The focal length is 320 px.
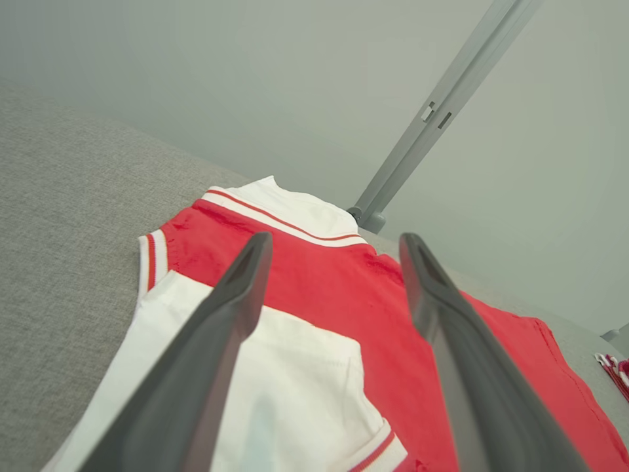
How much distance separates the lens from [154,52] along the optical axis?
513 mm

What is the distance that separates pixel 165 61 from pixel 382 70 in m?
0.366

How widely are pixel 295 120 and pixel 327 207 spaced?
309mm

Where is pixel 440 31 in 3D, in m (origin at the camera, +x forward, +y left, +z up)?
(0.502, -0.208, 0.338)

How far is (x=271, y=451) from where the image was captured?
140 millimetres

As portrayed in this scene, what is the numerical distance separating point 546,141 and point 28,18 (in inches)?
37.44

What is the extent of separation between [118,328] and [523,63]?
699 millimetres

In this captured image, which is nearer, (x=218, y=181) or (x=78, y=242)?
(x=78, y=242)

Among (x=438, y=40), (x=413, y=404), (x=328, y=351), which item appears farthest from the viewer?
(x=438, y=40)

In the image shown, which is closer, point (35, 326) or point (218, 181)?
point (35, 326)

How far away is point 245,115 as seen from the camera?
0.580 m

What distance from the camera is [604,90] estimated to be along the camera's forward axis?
56.4 cm

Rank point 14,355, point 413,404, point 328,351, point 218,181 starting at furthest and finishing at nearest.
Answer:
point 218,181
point 413,404
point 328,351
point 14,355

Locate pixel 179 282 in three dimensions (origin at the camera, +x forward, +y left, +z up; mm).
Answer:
(180, 75, -26)

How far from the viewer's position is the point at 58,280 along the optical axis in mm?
163

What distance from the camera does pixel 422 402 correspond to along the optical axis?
0.210 metres

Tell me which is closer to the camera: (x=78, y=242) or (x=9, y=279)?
(x=9, y=279)

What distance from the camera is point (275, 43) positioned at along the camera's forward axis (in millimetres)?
511

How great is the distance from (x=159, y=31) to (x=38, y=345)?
53.2cm

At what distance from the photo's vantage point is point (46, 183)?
8.00 inches

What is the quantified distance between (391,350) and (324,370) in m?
0.076

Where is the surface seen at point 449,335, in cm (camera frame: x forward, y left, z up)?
(6.9, -3.0, -2.2)

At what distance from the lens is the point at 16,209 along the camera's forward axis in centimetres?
18.1
